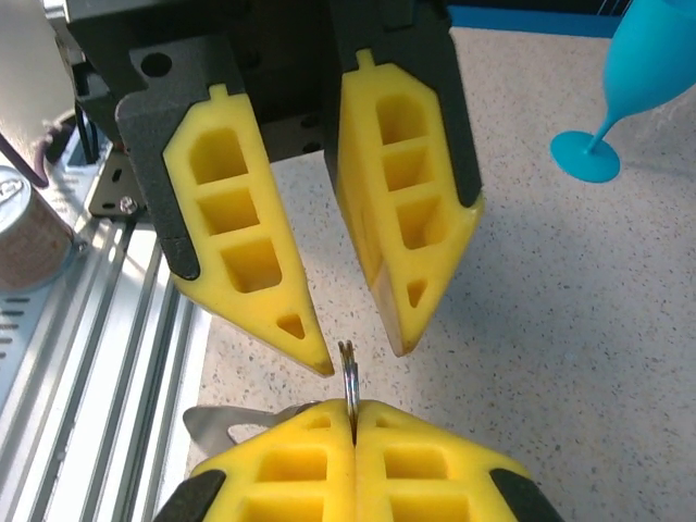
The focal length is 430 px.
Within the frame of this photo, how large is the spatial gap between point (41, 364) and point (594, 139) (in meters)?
0.527

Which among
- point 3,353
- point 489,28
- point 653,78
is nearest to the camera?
point 3,353

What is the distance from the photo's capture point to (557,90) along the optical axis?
510mm

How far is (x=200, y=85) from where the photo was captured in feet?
0.295

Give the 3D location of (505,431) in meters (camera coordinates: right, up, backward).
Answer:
(0.110, -0.118, -0.300)

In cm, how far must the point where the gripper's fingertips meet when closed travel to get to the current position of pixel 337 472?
3.1

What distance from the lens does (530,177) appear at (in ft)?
1.413

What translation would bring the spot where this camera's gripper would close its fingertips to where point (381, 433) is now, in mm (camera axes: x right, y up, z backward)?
(4, 5, 18)

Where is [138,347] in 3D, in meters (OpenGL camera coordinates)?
(-0.156, -0.061, -0.313)

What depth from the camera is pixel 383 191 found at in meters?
0.093

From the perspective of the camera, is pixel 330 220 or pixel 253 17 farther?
pixel 330 220

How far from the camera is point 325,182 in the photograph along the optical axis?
40.8cm

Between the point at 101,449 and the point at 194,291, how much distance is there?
0.841ft

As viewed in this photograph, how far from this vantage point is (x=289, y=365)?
1.026 feet

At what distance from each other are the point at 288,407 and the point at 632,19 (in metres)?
0.392

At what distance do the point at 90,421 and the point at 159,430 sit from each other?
46 mm

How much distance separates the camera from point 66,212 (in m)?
0.367

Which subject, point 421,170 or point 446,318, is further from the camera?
point 446,318

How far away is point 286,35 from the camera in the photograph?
101mm

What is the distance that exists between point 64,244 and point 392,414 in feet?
1.132

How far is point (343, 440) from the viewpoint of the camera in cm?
7.2

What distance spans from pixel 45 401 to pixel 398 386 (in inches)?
9.64

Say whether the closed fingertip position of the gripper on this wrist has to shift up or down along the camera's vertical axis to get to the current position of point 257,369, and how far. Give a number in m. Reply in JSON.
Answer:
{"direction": "down", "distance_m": 0.041}

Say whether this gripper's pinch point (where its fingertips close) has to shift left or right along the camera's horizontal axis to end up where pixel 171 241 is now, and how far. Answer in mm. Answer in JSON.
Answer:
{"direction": "left", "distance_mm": 38}

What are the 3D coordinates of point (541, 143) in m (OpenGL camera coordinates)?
(0.208, 0.133, -0.459)

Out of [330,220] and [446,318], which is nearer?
[446,318]

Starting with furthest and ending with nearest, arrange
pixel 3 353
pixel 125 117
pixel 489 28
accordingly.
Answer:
pixel 489 28
pixel 3 353
pixel 125 117
